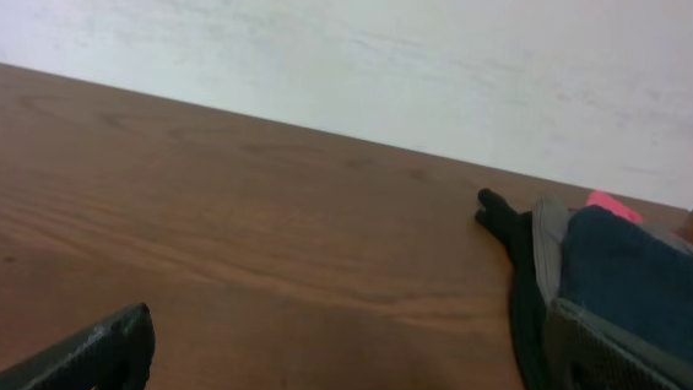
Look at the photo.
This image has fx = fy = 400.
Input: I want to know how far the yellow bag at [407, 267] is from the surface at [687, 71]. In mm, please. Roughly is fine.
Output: This image doesn't seem to have a yellow bag in it.
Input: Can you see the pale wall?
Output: yes
